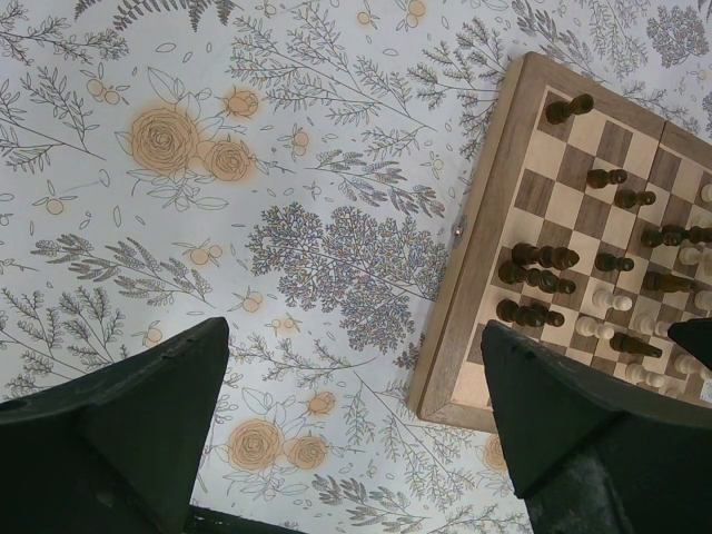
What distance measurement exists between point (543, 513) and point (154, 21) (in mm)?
321

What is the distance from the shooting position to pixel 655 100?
0.39m

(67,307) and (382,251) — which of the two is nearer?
(67,307)

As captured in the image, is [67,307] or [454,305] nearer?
[67,307]

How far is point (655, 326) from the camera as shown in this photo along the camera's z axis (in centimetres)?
38.3

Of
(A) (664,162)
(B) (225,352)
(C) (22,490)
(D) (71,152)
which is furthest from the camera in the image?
(A) (664,162)

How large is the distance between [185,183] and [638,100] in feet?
1.27

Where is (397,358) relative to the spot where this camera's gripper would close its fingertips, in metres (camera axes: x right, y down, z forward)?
(0.033, 0.050, 0.192)

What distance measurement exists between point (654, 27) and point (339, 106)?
0.30 m

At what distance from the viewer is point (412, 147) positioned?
32.6cm

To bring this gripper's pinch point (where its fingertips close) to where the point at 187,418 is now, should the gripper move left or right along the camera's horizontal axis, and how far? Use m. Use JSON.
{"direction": "left", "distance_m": 0.043}

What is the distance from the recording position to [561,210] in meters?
0.34

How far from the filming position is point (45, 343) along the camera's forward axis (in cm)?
27.0

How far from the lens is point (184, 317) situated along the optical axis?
0.960 feet

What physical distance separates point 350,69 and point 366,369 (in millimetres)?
222

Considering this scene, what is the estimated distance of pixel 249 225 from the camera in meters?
0.30

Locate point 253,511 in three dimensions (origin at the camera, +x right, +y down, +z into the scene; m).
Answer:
(-0.078, 0.179, 0.321)

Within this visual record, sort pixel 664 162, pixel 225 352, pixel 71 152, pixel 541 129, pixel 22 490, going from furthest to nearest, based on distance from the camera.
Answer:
pixel 664 162
pixel 541 129
pixel 71 152
pixel 225 352
pixel 22 490

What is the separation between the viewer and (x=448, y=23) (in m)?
0.32

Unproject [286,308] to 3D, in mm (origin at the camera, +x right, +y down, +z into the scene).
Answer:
(-51, 27, 312)

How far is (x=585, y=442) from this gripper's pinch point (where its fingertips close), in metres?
0.08

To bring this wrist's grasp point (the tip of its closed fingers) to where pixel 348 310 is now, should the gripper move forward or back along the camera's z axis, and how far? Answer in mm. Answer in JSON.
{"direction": "forward", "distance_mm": 176}

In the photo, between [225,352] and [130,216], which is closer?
[225,352]

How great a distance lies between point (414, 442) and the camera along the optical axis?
354 millimetres

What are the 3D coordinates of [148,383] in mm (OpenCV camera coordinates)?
(-45, 24, 92)

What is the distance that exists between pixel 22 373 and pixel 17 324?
31mm

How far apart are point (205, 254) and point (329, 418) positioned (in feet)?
0.50
